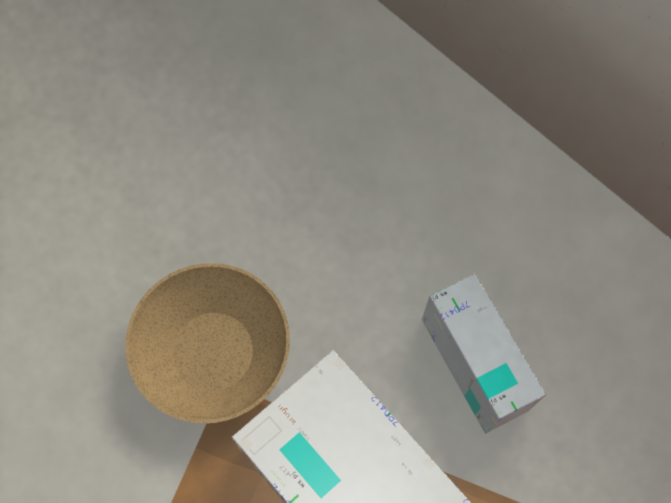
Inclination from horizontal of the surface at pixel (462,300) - 0°
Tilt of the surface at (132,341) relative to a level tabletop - 60°
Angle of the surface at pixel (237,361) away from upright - 90°
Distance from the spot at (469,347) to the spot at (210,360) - 25.2 cm
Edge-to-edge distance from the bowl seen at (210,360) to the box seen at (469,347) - 13.0 cm
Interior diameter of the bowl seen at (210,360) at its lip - 14.6 cm
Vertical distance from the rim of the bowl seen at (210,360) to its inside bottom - 4.1 cm
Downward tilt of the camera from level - 71°
